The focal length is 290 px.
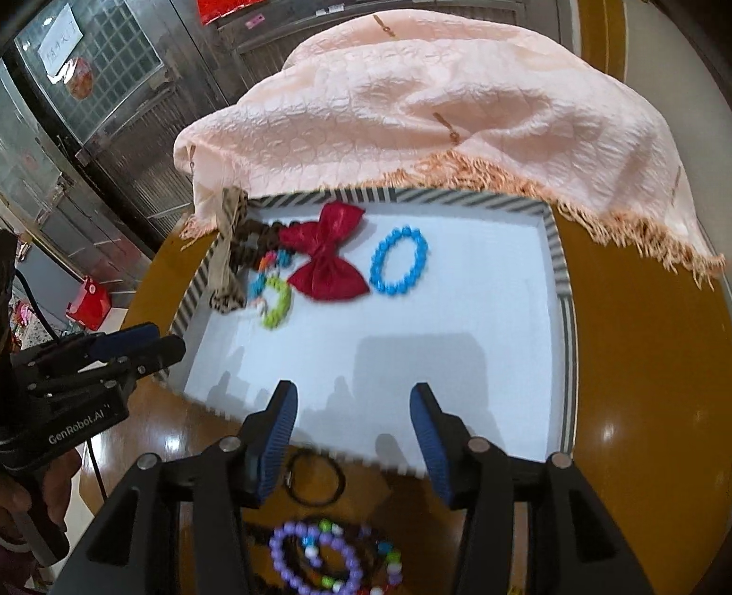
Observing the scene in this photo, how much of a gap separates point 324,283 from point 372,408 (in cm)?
11.0

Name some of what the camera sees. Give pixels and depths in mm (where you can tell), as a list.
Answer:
- purple bead bracelet (312, 563)
- multicolour bead bracelet (274, 293)
- blue bead bracelet (399, 261)
- red bow (327, 255): 255 mm
- black hair tie (313, 479)
- striped-rim white tray (559, 264): 187 mm

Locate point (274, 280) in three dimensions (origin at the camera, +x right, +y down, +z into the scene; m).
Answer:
(-0.087, -0.017, 0.266)

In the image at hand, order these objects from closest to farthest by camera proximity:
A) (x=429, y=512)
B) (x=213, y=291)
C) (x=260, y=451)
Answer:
(x=260, y=451)
(x=429, y=512)
(x=213, y=291)

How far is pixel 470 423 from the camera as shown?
0.566 feet

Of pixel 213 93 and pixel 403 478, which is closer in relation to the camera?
pixel 403 478

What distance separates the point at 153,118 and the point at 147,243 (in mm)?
731

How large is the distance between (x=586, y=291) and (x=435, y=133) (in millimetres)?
245

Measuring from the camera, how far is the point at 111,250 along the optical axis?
3.798 feet

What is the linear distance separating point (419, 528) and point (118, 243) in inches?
65.42

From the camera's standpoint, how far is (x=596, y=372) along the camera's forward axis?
165mm

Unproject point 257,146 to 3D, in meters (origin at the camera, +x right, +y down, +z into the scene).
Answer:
(-0.149, -0.217, 0.350)

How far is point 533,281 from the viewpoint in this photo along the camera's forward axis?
0.215m

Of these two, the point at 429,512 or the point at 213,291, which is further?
the point at 213,291

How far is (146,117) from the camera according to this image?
572mm

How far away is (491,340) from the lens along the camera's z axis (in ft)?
0.656

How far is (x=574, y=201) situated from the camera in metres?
0.243

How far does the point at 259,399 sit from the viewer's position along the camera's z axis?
0.214m
